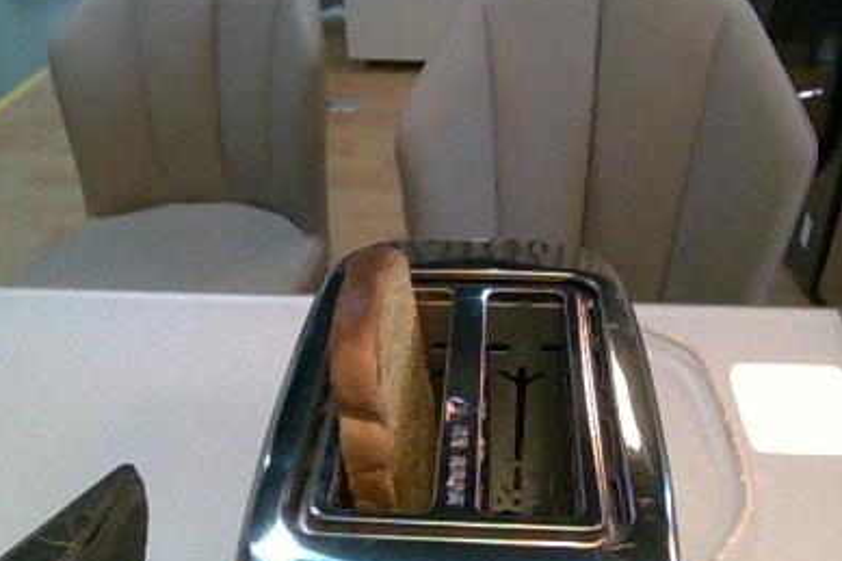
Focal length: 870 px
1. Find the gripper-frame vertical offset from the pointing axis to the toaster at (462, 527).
14.1 cm down
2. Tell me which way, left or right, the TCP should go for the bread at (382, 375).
left
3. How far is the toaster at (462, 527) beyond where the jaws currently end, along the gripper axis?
14.0 cm
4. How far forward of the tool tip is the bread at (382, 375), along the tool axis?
19.7 cm
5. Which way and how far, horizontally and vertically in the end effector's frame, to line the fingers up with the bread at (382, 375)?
2.6 cm left; 11.7 cm down
